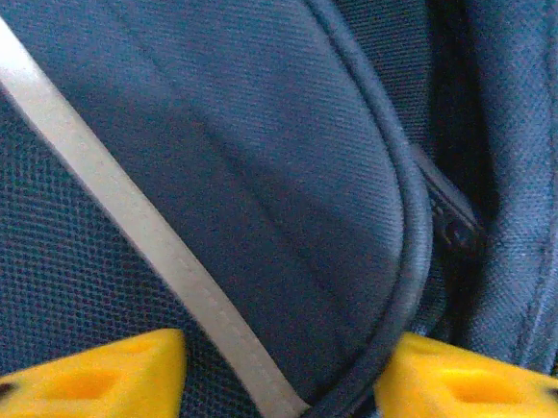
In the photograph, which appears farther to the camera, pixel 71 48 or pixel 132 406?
pixel 71 48

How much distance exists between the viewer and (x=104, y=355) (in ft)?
0.244

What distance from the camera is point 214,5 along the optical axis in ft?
0.327

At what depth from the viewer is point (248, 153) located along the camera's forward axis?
94 millimetres

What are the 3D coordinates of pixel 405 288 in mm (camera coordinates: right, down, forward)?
(27, 17, 80)

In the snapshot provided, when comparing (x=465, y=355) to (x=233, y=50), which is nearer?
(x=465, y=355)

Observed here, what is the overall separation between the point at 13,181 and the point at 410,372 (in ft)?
0.326

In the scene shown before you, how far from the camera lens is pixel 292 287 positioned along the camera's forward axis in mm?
93

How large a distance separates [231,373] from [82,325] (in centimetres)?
3.9

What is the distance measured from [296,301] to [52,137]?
0.072 meters

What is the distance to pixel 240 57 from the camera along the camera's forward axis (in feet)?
0.332

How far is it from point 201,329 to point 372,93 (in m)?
0.068

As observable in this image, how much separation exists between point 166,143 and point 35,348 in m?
0.061

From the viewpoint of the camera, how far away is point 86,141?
0.092 metres

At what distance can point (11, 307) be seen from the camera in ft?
0.303

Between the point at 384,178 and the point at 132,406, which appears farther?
the point at 384,178

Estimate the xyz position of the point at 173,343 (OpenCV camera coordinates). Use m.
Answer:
(-0.023, 0.030, 0.084)

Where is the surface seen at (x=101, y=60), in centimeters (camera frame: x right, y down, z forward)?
(-4.4, -3.7, 9.2)

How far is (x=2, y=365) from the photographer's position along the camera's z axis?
0.305 ft

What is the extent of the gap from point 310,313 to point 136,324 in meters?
0.045

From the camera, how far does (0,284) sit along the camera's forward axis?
0.092m
